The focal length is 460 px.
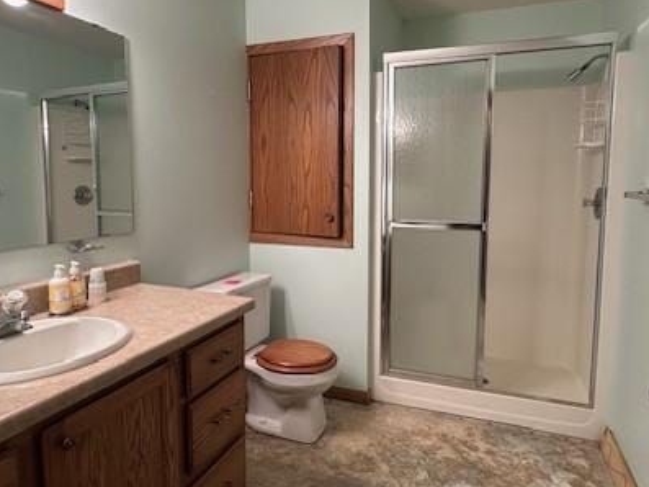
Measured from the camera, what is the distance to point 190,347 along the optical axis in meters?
1.30

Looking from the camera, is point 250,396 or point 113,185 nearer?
point 113,185

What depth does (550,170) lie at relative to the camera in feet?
9.40

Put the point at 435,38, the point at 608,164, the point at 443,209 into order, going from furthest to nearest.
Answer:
the point at 435,38 > the point at 443,209 > the point at 608,164

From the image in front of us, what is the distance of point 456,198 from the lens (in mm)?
2492

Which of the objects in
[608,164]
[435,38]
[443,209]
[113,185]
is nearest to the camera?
[113,185]

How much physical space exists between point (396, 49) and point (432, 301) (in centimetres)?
163

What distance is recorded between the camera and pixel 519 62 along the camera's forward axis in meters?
2.76

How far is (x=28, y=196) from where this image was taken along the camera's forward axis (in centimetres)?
136

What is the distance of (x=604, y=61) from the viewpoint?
89.1 inches

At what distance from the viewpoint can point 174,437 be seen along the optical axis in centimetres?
125

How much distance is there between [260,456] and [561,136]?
249 centimetres

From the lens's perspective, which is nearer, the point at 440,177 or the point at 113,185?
the point at 113,185

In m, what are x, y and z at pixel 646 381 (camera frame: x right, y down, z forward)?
(1.16, 0.50, 1.70)

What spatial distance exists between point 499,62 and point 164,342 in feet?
8.45

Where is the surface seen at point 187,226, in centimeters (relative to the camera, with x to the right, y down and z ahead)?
(-65, -8, 211)

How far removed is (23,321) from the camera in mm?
1220

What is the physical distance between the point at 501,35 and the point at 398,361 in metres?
2.15

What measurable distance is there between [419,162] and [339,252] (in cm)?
68

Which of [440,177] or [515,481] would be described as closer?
[515,481]

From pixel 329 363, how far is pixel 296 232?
30.7 inches

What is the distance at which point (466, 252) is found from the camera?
2.54m

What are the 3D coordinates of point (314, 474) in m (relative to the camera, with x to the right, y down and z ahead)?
(-0.05, 0.98, 1.97)
